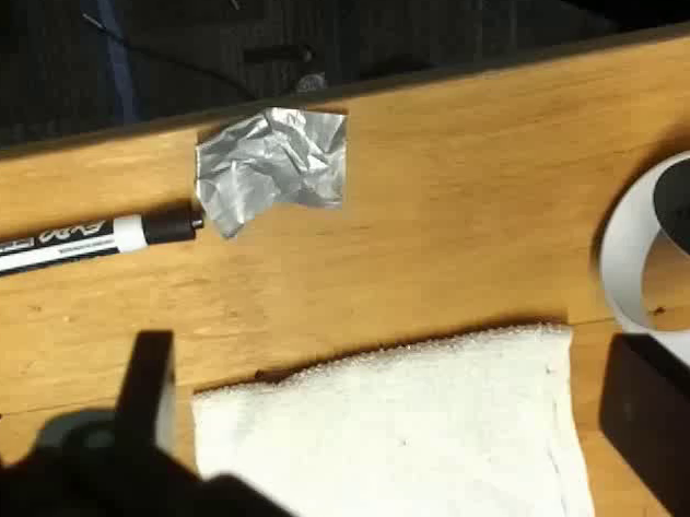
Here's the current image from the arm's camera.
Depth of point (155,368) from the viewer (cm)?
13.5 centimetres
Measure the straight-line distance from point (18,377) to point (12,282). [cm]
6.0 centimetres
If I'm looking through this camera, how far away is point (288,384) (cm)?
43.1 centimetres
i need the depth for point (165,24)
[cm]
117.0 centimetres
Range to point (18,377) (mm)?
416 millimetres
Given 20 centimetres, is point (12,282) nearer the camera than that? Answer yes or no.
no
